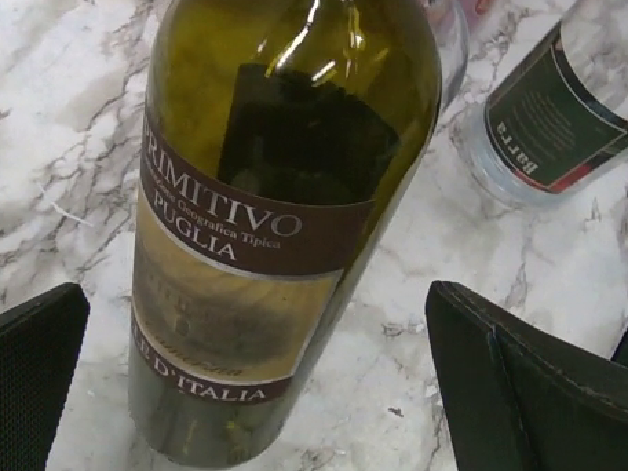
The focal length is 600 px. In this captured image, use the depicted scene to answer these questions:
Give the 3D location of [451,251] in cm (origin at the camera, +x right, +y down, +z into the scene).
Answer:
(9.0, 1.0, 39.9)

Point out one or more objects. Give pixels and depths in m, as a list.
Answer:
- dark label [554,110]: 0.354 m

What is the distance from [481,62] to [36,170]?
1.131ft

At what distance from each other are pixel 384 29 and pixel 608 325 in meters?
0.360

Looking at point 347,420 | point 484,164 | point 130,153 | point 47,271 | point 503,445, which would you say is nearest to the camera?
point 503,445

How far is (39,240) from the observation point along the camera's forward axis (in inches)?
12.46

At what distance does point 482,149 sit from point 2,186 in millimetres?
304

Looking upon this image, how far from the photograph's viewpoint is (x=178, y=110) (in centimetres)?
12.9

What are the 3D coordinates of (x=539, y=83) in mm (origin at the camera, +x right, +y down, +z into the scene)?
(133, -90, 358)

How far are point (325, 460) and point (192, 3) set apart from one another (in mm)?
259

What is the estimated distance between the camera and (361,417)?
335mm

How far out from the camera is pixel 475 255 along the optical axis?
404 mm

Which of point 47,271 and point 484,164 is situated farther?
point 484,164

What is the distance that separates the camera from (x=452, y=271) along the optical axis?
39.3cm

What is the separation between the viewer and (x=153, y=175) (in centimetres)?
14.5

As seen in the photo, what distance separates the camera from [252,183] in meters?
0.131

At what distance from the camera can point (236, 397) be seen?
0.194 meters

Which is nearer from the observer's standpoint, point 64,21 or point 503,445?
point 503,445
